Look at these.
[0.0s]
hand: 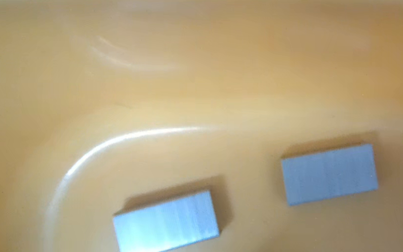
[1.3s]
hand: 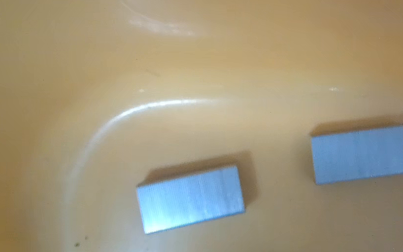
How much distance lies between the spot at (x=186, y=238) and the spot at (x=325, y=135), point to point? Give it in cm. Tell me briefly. 4.7 cm or so.
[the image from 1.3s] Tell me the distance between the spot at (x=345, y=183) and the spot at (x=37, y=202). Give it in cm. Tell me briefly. Roughly 8.3 cm.
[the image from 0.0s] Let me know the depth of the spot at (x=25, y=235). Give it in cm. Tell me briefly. 10.4 cm or so.
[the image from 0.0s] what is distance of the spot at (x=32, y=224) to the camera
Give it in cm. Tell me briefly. The spot at (x=32, y=224) sits about 10.4 cm away.
